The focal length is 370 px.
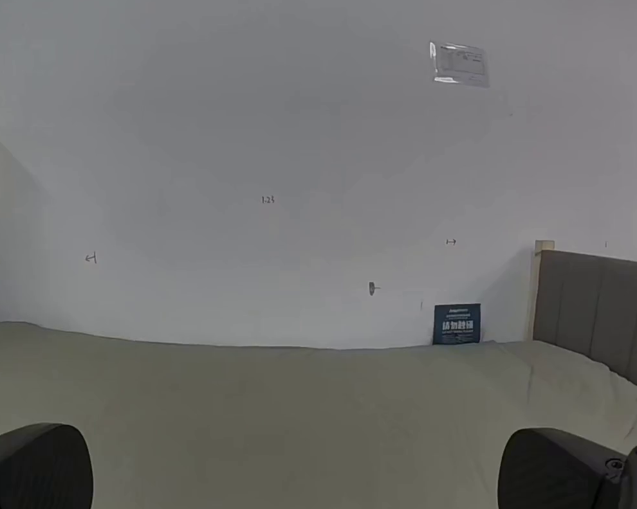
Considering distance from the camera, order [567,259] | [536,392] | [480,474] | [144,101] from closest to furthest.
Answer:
1. [480,474]
2. [536,392]
3. [567,259]
4. [144,101]

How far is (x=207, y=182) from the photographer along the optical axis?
1135 millimetres

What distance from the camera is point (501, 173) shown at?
1.178m

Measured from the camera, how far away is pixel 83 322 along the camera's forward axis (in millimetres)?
1148

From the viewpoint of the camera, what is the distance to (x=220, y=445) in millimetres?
558

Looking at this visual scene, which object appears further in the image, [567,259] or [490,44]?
[490,44]

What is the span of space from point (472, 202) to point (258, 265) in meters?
0.751

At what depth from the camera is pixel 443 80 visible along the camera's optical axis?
1147 millimetres

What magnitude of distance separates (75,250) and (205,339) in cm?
58.1

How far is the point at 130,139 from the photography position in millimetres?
1112

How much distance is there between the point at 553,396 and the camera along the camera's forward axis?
2.184 ft

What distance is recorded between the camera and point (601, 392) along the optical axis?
0.616 metres

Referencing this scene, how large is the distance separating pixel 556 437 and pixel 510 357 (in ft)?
3.431

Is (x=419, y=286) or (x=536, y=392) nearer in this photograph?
(x=536, y=392)

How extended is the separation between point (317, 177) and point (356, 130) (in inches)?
8.05

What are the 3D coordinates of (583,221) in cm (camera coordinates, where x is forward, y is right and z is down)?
(119.7, 104.7, -12.7)

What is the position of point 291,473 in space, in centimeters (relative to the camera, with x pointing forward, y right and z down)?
(49.8, -3.9, 33.9)

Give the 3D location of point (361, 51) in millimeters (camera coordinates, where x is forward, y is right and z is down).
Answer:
(1127, 155, -695)

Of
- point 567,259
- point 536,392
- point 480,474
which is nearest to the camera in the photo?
point 480,474

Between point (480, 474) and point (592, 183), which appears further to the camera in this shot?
point (592, 183)

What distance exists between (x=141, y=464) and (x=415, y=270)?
0.974 metres

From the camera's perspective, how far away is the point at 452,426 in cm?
62.3

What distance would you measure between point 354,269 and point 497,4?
120.8cm
